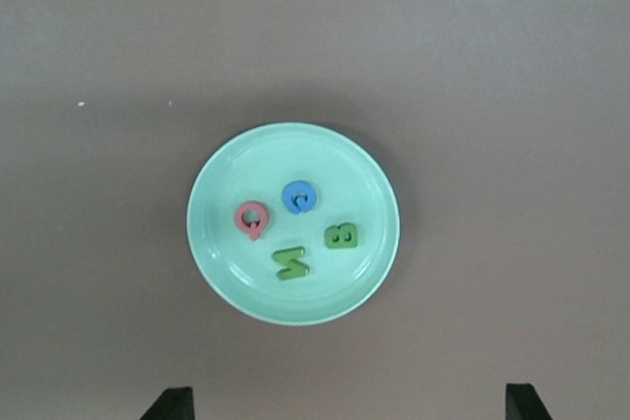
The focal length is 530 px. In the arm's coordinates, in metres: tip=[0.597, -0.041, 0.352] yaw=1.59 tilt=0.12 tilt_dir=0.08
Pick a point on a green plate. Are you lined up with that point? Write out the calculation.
Green plate: pixel (322, 255)
Spot straight below the gripper: (366, 178)
Error right in the picture: about -0.045 m
Error up in the picture: about -0.076 m
Picture right, in the arm's axes = (cos(yaw), sin(yaw)) = (cos(1.59), sin(1.59)) = (-0.019, 1.000)
Picture up, in the arm's axes = (-sin(yaw), cos(yaw)) = (-1.000, -0.019)
Move = error right * picture right + error up * picture up = -0.045 * (-0.019, 1.000) + (-0.076) * (-1.000, -0.019) = (0.077, -0.044) m
Goal = tip + move = (0.597, -0.041) + (0.077, -0.044) = (0.674, -0.085) m
Length of the move = sqrt(0.077^2 + (-0.044)^2) = 0.089 m
Lined up (within 0.02 m)? 0.089 >= 0.02, so no
